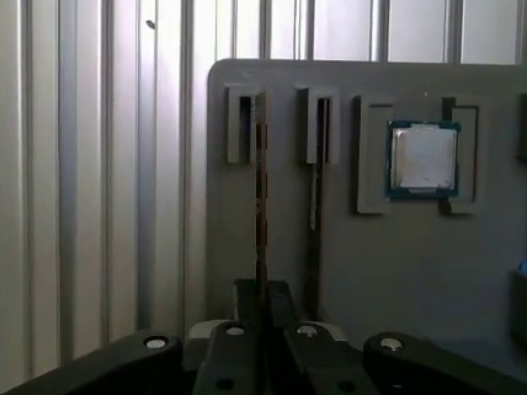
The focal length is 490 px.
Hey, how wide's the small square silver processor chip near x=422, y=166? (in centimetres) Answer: Roughly 3.3cm.
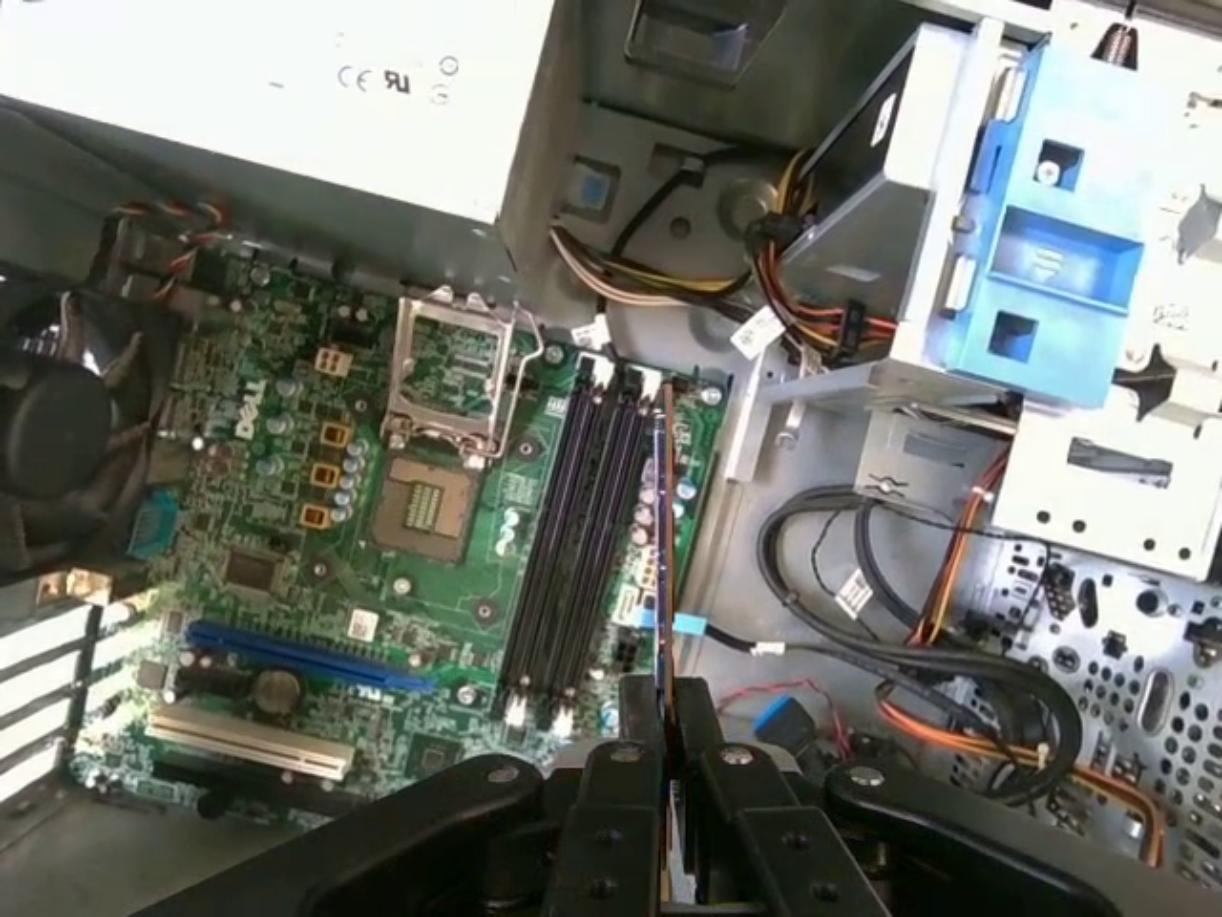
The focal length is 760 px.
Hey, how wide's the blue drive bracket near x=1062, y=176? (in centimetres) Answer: Roughly 4.4cm.
